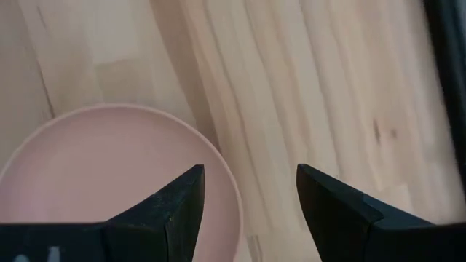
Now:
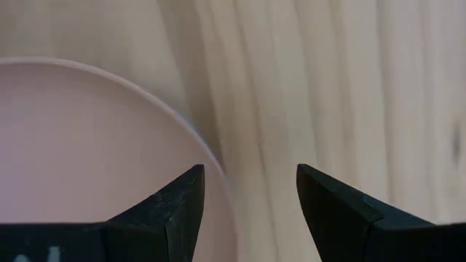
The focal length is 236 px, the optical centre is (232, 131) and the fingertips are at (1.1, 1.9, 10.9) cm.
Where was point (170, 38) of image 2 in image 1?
[178, 77]
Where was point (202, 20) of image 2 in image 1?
[199, 64]
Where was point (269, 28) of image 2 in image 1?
[244, 68]
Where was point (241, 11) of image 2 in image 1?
[224, 58]
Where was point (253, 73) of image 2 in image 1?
[237, 98]
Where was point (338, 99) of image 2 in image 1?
[296, 110]
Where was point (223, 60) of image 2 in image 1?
[216, 90]
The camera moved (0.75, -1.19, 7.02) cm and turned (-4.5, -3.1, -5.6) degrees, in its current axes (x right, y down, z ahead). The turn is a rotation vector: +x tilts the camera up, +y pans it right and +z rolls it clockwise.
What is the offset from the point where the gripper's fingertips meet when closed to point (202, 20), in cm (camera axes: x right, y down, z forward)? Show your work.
Same point in image 1: (199, 64)
Lens distortion: small
Without the rotation = (199, 64) rotated by (4.5, 3.1, 5.6) degrees = (219, 42)
Shift in y = 42 - 20 = 22 px
Pixels from centre = 42 - 131 = -89 px
Depth = (focal length · move down - pixels from centre · move ahead) / shift = (236 · (-1.19) - (-89) · 7.02) / 22 = (-280.84 - (-624.78)) / 22 = 343.94 / 22 = 15.6 cm
Right of the camera = (x - centre x) · depth / focal length = (202 - 232) · 15.6 / 236 = -2.0 cm
Down from the camera = (y - centre y) · depth / focal length = (20 - 131) · 15.6 / 236 = -7.3 cm
From the fingertips = (right, down, depth) - fingertips = (-2.0, -7.3, 15.6) - (1.1, 1.9, 10.9) = (-3.1, -9.2, 4.7) cm
Would the fingertips close on that exact spot? no
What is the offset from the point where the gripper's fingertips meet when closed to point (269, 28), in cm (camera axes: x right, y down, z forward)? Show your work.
Same point in image 1: (244, 68)
Lens distortion: small
Without the rotation = (244, 68) rotated by (4.5, 3.1, 5.6) degrees = (264, 49)
Shift in y = 49 - 28 = 21 px
Pixels from centre = 49 - 131 = -82 px
Depth = (focal length · move down - pixels from centre · move ahead) / shift = (236 · (-1.19) - (-82) · 7.02) / 21 = (-280.84 - (-575.64)) / 21 = 294.8 / 21 = 14.0 cm
Right of the camera = (x - centre x) · depth / focal length = (269 - 232) · 14.0 / 236 = 2.2 cm
Down from the camera = (y - centre y) · depth / focal length = (28 - 131) · 14.0 / 236 = -6.1 cm
From the fingertips = (right, down, depth) - fingertips = (2.2, -6.1, 14.0) - (1.1, 1.9, 10.9) = (1.1, -8.0, 3.1) cm
Would the fingertips close on that exact spot? no
